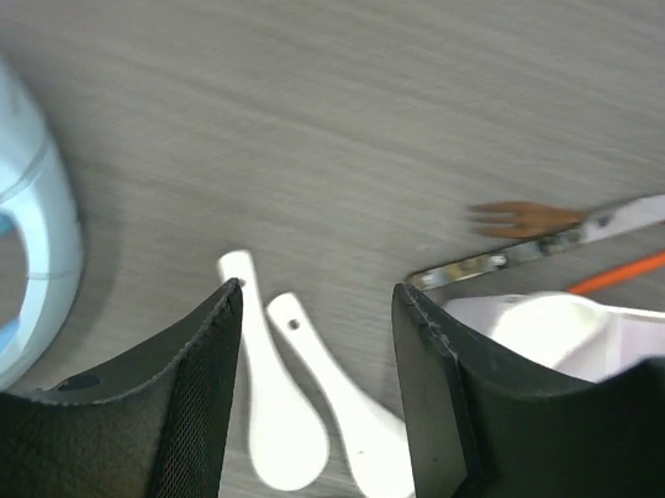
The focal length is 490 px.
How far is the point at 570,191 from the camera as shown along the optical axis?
0.319 meters

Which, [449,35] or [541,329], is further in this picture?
[449,35]

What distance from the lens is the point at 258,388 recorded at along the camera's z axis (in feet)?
0.903

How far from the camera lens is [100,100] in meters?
0.279

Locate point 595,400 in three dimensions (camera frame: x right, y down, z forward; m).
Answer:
(0.023, 0.013, 0.043)

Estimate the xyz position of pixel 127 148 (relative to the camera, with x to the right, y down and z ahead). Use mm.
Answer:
(-119, -58, 278)

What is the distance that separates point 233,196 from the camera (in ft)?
0.934

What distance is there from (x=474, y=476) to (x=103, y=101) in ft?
0.938

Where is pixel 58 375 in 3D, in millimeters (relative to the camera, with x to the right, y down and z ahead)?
(-147, 68, 260)

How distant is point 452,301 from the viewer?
11.64 inches

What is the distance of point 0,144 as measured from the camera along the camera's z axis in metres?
0.199

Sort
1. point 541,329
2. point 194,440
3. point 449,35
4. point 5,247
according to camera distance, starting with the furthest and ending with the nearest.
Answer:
point 449,35
point 5,247
point 541,329
point 194,440

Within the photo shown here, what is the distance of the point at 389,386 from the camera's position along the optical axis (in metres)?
0.287

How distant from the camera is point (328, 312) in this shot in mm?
286

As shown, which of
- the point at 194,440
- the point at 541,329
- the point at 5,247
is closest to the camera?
the point at 194,440

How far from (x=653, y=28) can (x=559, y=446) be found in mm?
403

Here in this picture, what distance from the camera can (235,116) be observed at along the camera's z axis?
290 millimetres

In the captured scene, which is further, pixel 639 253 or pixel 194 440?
pixel 639 253

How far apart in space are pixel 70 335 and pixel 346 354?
0.153 metres

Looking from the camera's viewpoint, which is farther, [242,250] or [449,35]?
[449,35]

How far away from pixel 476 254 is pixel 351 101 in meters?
0.124

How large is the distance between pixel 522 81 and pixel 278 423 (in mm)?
268

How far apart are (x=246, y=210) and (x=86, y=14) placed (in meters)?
0.151
